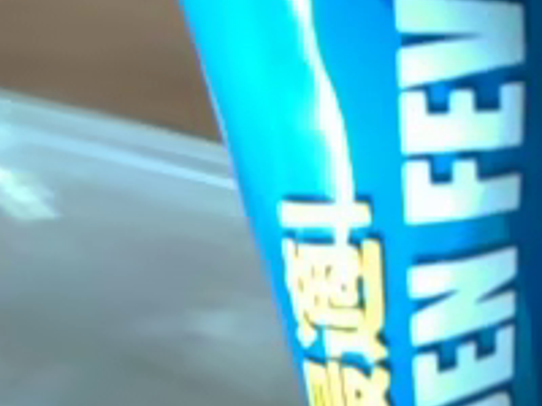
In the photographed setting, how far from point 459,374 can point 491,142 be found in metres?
0.015

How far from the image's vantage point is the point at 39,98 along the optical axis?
19.15 inches

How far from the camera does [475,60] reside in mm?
52

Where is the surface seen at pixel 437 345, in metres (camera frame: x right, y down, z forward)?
(0.011, 0.009, 0.056)

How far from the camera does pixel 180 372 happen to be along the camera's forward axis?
0.417 metres

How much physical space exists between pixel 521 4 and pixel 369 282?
0.78 inches

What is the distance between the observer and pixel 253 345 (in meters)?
0.410

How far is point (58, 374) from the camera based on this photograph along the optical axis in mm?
436

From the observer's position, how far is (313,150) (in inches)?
2.15

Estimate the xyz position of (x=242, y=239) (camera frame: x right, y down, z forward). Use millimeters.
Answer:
(-11, 17, 428)

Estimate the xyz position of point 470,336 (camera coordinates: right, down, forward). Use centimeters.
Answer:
(1.3, 0.9, 5.6)

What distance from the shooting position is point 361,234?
2.16 inches

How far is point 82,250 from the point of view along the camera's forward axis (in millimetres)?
451

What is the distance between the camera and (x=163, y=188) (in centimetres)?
44.8
